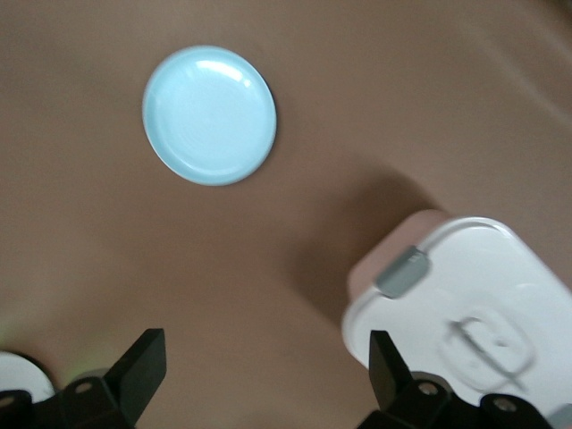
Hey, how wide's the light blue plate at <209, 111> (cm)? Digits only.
18.7
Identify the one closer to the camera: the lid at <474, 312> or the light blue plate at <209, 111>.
lid
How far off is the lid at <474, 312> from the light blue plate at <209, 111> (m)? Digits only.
0.436
